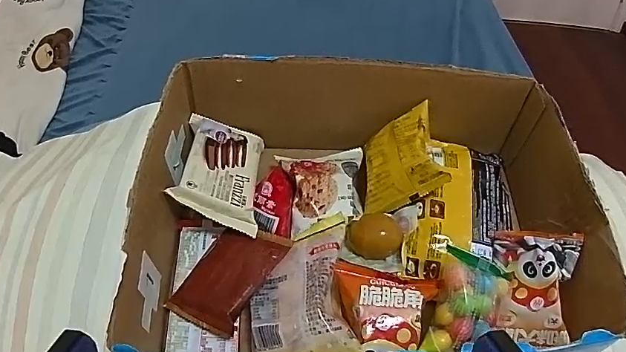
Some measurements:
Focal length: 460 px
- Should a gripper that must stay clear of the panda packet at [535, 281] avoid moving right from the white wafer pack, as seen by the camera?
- Yes
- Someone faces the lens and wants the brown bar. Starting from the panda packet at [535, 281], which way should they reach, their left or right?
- Right
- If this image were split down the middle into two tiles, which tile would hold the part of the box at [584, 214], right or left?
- Right
